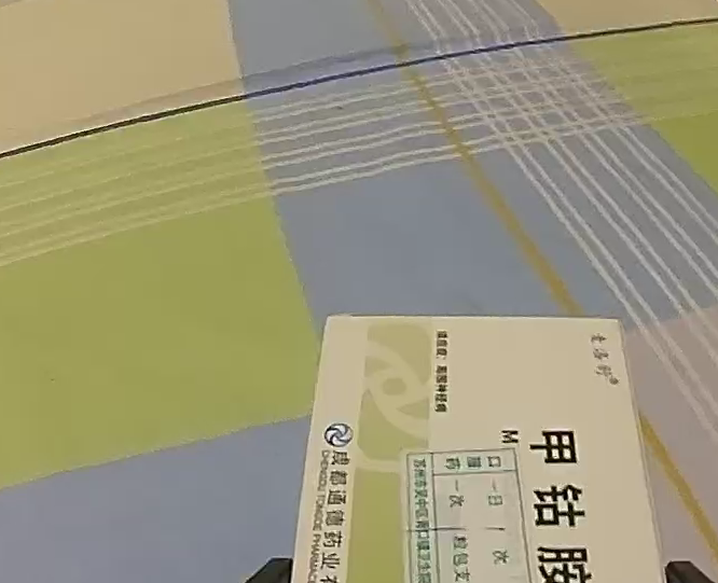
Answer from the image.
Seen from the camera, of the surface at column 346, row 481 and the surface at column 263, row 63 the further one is the surface at column 263, row 63.
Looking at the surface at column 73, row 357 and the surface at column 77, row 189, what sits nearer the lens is the surface at column 73, row 357.
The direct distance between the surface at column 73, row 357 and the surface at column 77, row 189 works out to 86 millimeters.
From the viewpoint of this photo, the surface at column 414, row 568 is 134 millimeters away.
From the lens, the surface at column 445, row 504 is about 144 millimeters away.
